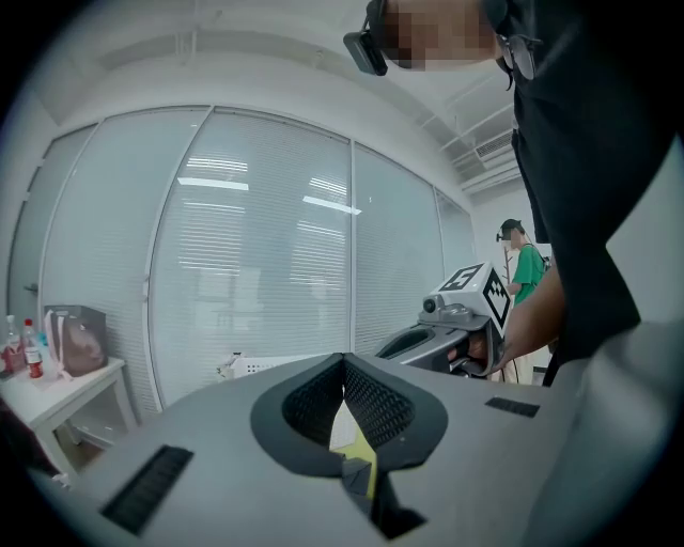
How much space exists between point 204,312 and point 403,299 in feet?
3.928

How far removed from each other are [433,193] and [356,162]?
39.06 inches

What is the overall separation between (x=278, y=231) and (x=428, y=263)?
1.203m

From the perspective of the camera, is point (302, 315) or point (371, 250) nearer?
point (302, 315)

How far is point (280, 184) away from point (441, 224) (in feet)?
5.122

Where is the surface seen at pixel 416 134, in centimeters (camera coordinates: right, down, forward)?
(97.6, -184.2, 162.1)

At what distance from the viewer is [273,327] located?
29.02 inches

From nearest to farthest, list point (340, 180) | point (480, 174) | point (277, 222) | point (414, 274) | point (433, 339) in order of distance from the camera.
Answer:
1. point (433, 339)
2. point (277, 222)
3. point (340, 180)
4. point (414, 274)
5. point (480, 174)

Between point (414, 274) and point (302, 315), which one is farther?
point (414, 274)

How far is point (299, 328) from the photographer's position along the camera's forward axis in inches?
31.32

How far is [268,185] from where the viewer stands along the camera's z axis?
78.7 centimetres

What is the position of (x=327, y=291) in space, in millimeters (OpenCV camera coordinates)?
(-81, 98, 881)

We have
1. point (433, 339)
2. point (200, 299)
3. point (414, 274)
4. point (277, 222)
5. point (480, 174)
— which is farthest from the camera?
point (480, 174)

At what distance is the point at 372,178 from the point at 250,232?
0.951 metres

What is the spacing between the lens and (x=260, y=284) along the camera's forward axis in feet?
2.399

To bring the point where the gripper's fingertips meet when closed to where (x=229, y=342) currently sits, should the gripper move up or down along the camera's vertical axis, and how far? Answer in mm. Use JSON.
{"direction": "down", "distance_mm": 270}

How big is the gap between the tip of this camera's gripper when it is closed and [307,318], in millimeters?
756

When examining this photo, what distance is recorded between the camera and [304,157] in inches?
35.31

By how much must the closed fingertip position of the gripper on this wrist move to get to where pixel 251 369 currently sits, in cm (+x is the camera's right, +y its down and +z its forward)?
(-30.2, 25.9, 33.0)

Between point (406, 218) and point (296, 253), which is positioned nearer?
point (296, 253)

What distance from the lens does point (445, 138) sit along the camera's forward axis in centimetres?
177.1

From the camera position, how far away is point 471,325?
126mm

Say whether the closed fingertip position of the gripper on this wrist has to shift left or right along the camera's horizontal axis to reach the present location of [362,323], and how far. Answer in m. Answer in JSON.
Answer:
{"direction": "right", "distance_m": 0.117}

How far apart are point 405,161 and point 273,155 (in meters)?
1.281

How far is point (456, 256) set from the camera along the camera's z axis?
158.7 cm

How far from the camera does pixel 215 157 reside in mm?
649

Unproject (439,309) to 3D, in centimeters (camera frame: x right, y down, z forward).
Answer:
(11.3, 4.2, 16.8)
